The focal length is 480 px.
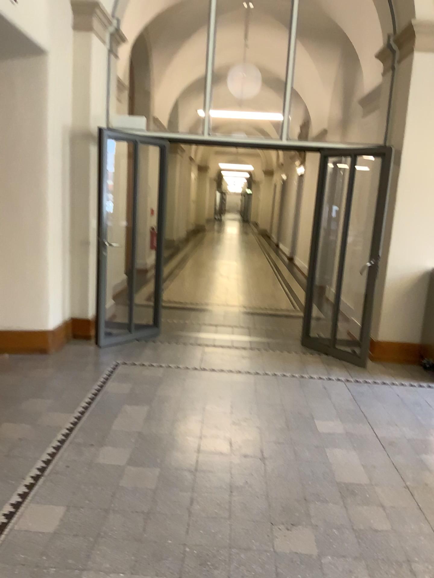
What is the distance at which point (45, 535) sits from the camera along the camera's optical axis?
217cm

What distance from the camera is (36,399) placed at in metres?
3.53

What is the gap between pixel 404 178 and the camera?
4.69 meters

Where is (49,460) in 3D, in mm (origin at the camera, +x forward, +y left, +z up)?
(2762, 951, -1018)

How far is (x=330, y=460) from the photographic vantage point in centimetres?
296

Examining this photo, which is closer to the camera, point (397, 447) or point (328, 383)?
point (397, 447)

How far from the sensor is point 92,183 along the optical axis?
4840mm

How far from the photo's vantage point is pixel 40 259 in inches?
173

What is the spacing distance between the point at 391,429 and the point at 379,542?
1.26m

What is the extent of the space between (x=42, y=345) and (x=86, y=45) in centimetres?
294

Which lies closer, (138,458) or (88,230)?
(138,458)

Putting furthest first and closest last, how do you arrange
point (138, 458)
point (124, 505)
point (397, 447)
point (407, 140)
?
point (407, 140) > point (397, 447) > point (138, 458) > point (124, 505)

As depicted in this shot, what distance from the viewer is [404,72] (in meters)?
4.54

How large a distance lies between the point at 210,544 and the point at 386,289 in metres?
3.41

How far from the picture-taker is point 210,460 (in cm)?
287

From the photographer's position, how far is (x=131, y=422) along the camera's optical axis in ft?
10.8

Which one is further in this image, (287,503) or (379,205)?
(379,205)

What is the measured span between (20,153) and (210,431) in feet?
9.50

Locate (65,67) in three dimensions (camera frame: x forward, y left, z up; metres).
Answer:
(4.45, 1.38, 1.98)

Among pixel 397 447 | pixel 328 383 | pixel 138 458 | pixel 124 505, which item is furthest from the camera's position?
pixel 328 383

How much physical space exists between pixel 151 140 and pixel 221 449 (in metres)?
3.19

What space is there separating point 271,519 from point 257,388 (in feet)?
5.47

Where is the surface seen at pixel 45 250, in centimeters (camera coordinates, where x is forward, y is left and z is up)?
(439, 155, 29)
